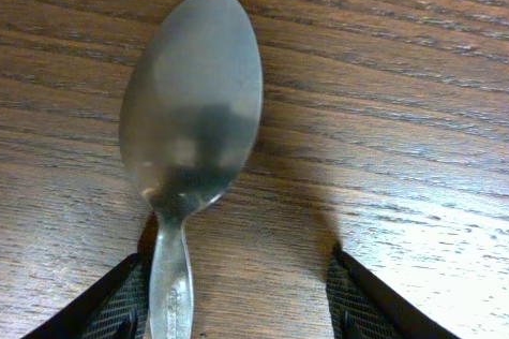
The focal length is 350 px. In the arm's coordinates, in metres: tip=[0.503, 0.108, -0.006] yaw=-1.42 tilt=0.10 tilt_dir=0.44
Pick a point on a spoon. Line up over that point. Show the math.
Spoon: at (191, 107)
Where the gripper would land: (238, 265)
Gap right in the image ≈ -0.009 m
Gap up in the image ≈ 0.047 m
Image right, in the arm's axes = (cos(yaw), sin(yaw)) = (cos(-1.42), sin(-1.42)) = (0.150, -0.989)
Image up, in the arm's axes = (-sin(yaw), cos(yaw)) = (0.989, 0.150)
Move = gap right × image right + gap up × image up = -0.009 × (0.150, -0.989) + 0.047 × (0.989, 0.150) = (0.045, 0.016) m
New position = tip + move = (0.503, 0.108) + (0.045, 0.016) = (0.548, 0.124) m
Length of the move = √(0.045² + 0.016²) = 0.048 m
Lined up before moving (within 0.02 m)? 0.048 ≥ 0.02, so no
